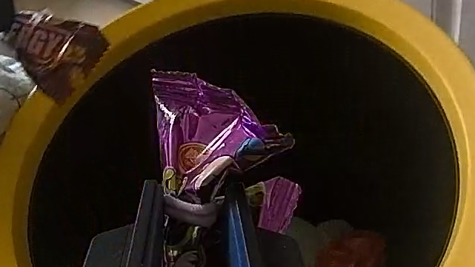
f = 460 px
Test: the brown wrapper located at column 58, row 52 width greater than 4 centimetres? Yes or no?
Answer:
No.
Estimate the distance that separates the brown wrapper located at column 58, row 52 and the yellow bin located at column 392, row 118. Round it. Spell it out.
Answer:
Twenty centimetres.
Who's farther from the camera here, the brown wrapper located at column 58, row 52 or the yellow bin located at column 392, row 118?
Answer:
The yellow bin.
